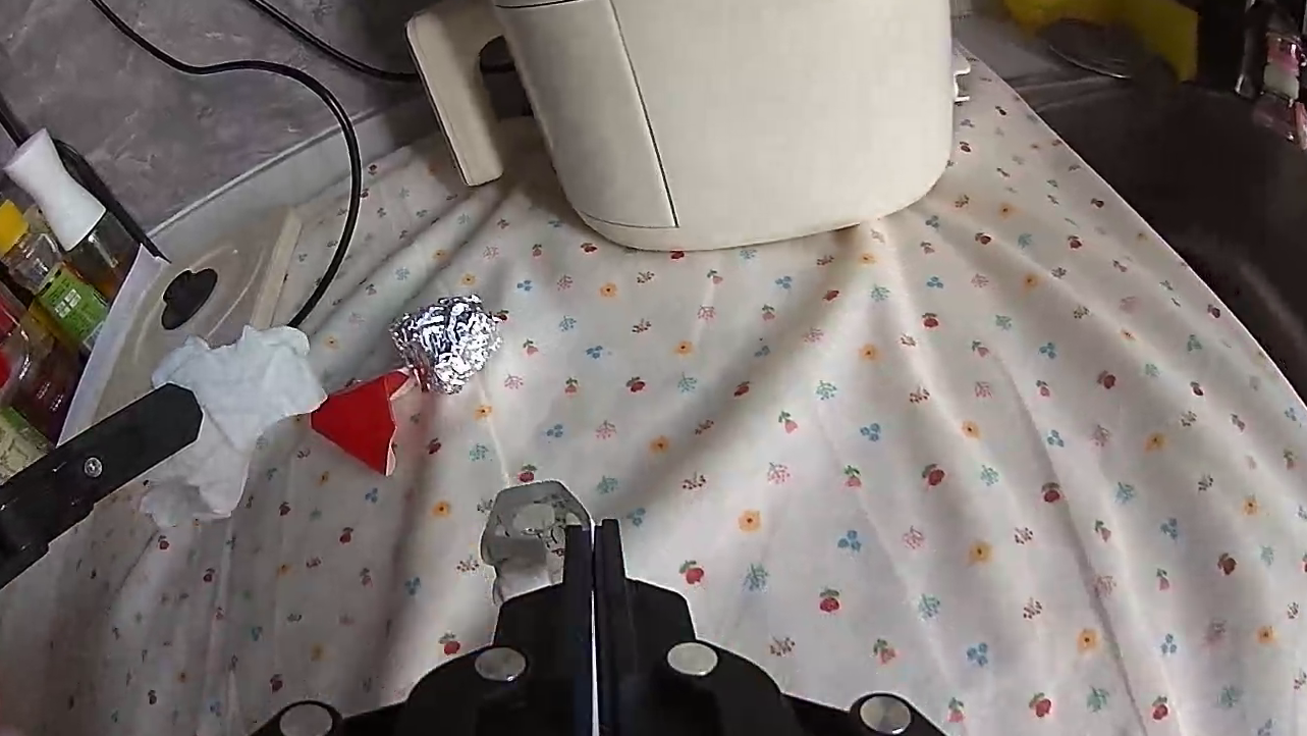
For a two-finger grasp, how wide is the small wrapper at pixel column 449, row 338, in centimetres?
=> 4.3 cm.
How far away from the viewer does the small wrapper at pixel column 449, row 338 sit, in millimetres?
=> 253 mm.
